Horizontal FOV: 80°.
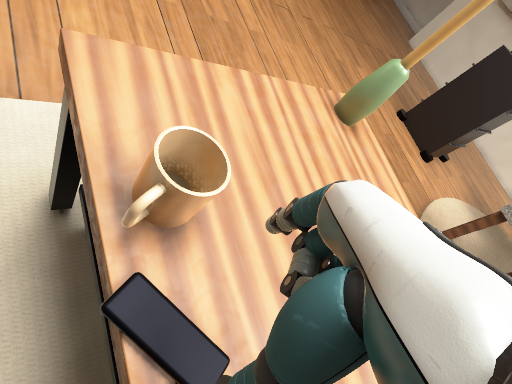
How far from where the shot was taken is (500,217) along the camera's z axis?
4.268 ft

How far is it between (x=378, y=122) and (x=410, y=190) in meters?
0.523

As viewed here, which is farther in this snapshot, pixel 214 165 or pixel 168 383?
pixel 214 165

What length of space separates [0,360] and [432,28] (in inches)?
176.84

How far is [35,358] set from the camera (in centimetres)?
58.6

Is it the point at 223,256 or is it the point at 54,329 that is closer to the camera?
the point at 223,256

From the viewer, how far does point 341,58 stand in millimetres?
2240

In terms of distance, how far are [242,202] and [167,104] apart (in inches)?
7.25

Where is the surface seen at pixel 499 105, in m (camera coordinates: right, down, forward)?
(1.527, -0.542, 1.904)

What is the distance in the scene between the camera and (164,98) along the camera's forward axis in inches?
17.91

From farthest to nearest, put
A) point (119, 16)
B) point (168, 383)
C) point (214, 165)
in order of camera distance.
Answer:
1. point (119, 16)
2. point (214, 165)
3. point (168, 383)

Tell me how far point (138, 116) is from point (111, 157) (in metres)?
0.080

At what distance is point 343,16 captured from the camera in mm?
2732

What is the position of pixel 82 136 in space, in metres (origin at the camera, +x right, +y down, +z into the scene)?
(-0.204, -0.065, 0.357)

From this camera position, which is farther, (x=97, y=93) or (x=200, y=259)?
(x=97, y=93)

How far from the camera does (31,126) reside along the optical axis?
0.777 m

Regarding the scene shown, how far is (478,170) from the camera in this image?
2.930 m

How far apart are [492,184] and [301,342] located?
3.700 m

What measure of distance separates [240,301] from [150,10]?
1.332 meters

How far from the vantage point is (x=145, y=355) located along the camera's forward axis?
293mm

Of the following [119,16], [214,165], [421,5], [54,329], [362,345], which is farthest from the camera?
[421,5]

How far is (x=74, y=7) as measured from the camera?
1.049 metres

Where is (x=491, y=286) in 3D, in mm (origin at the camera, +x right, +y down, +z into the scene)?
(54, 22, 69)
